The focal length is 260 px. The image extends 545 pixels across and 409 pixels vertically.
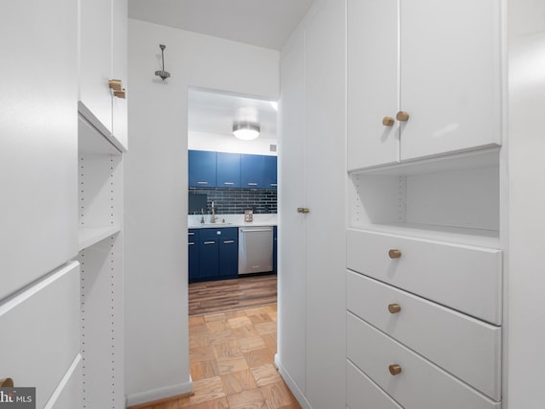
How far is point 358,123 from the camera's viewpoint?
1168 mm

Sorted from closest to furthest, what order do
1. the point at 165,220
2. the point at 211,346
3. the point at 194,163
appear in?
1. the point at 165,220
2. the point at 211,346
3. the point at 194,163

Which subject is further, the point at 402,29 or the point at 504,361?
the point at 402,29

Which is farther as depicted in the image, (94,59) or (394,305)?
(394,305)

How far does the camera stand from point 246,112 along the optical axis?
11.9 feet

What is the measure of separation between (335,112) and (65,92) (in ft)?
3.68

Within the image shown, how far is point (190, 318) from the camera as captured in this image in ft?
10.00

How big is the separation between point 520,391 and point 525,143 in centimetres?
65

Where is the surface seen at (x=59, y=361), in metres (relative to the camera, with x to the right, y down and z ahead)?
(-0.38, 0.28, 0.48)

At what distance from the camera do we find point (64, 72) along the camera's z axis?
50 centimetres

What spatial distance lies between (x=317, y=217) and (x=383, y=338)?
2.25 feet

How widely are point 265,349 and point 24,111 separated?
2503 mm

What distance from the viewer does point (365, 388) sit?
1.12 metres

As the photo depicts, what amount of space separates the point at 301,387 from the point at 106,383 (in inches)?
44.7

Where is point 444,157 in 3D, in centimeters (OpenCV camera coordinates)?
(55, -15, 83)

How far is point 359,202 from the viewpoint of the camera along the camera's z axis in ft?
4.18

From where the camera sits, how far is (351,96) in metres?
1.22

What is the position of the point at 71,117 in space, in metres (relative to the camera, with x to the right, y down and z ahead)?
(-0.40, -0.17, 0.53)

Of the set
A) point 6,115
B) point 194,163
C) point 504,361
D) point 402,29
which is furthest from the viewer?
point 194,163

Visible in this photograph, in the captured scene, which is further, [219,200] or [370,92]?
[219,200]

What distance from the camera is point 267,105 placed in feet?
10.8

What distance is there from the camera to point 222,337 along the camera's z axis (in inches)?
102

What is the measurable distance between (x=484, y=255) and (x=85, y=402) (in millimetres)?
1622
